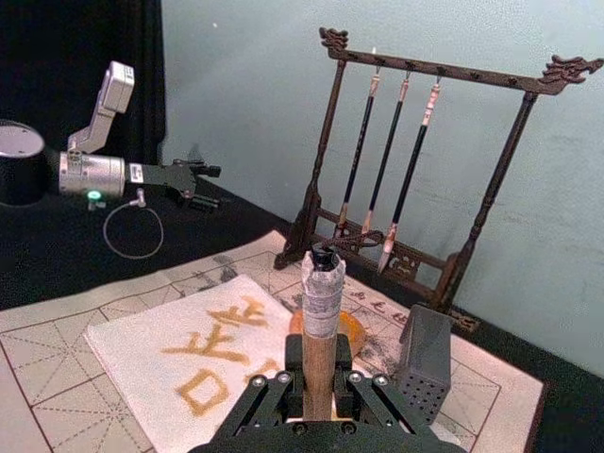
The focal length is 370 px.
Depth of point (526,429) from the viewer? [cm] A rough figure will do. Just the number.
39
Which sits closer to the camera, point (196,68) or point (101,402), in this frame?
point (101,402)
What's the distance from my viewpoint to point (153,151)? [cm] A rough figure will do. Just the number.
108
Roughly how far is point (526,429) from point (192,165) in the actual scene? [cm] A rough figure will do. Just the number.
55
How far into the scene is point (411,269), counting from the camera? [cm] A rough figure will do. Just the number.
53
